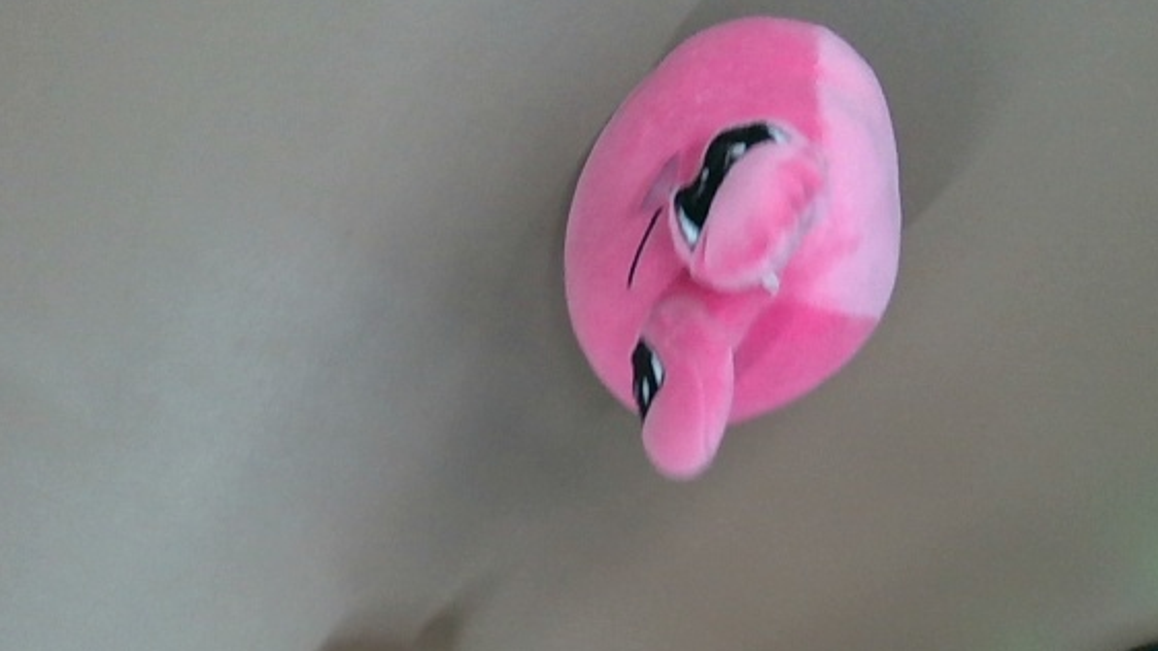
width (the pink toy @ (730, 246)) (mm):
161
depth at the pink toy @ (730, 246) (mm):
258
